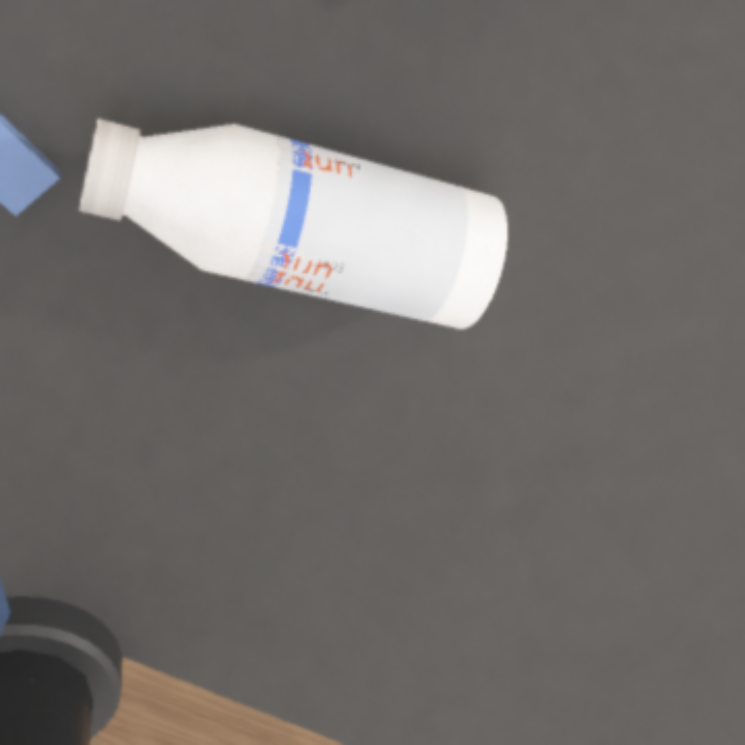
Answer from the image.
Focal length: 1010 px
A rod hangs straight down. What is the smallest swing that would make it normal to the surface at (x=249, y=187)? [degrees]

about 35 deg

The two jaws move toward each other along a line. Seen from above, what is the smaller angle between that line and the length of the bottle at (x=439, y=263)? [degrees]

about 20 deg

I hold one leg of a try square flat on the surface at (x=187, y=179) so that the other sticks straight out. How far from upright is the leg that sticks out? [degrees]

about 39 deg

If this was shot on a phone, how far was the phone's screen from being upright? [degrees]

about 56 deg

